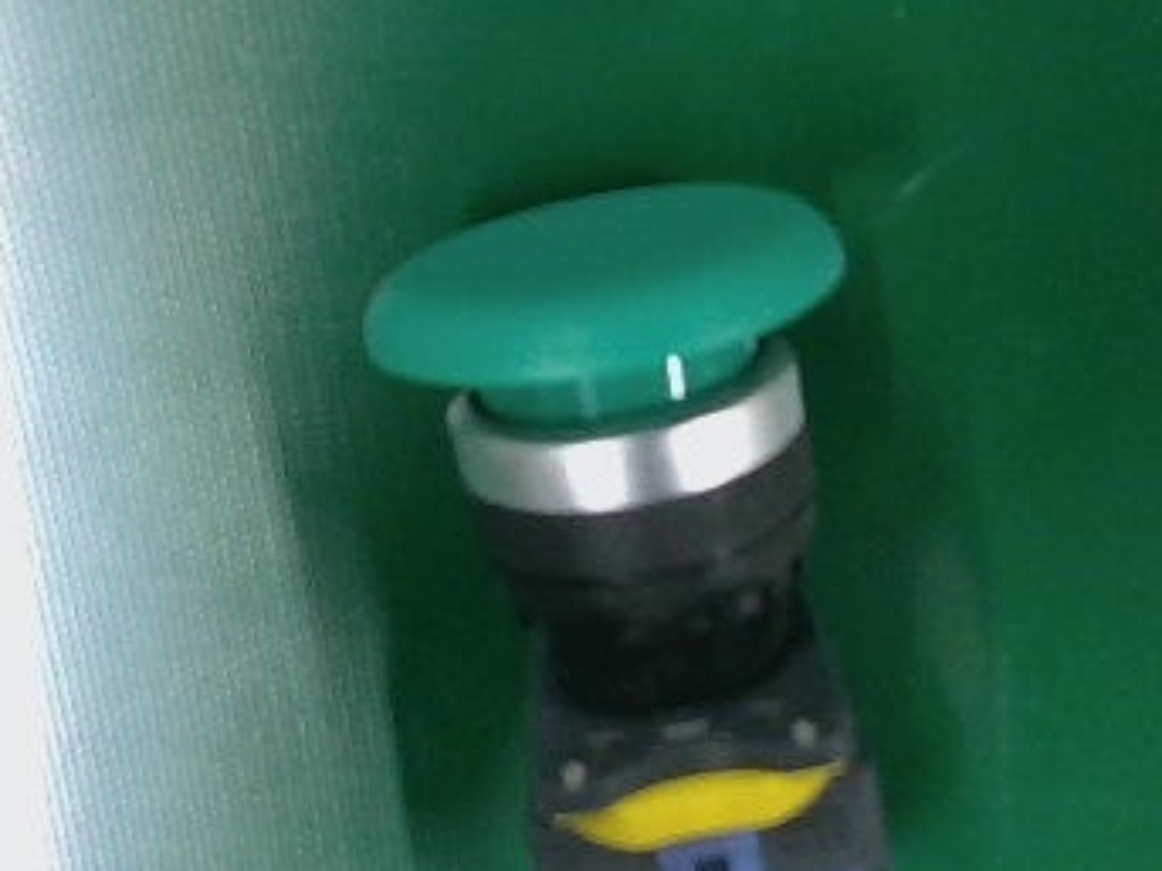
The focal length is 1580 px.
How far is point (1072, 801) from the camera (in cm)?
16.6
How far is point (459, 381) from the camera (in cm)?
12.9
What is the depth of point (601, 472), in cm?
12.5
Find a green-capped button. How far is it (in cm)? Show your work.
Location: (611, 303)
Endpoints: (372, 352), (840, 259)
Span in the image = √((840 - 372)² + (352 - 259)²) = 477 px
Physical span ≈ 4.0 cm
Distance = focal length × physical span / span in the image = 1580 × 4.0 / 477 = 13.2 cm
